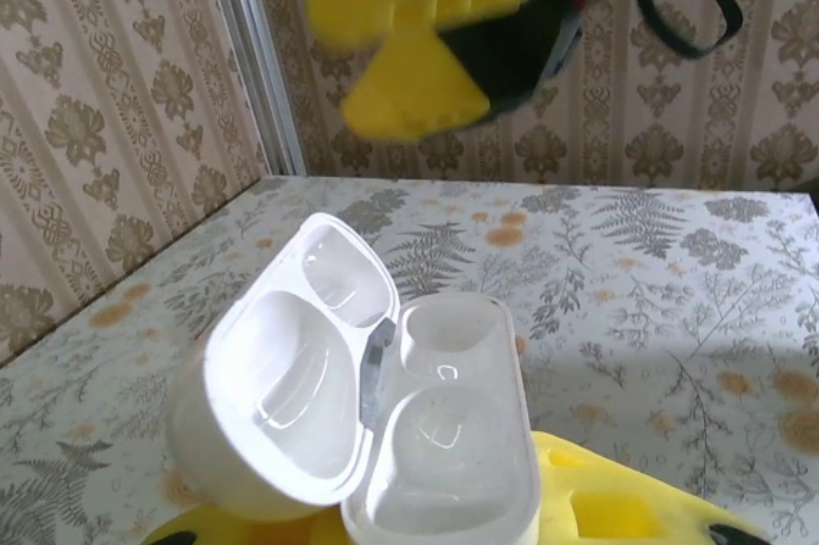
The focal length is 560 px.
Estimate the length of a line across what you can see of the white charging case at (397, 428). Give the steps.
Actual size: about 3.8 cm
Opposite edges: (220, 319), (538, 516)
Size in pixels = sqrt((538 - 220)^2 + (516 - 319)^2) = 374 px
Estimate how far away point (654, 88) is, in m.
0.648
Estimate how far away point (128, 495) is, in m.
0.369
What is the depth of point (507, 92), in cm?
24.6
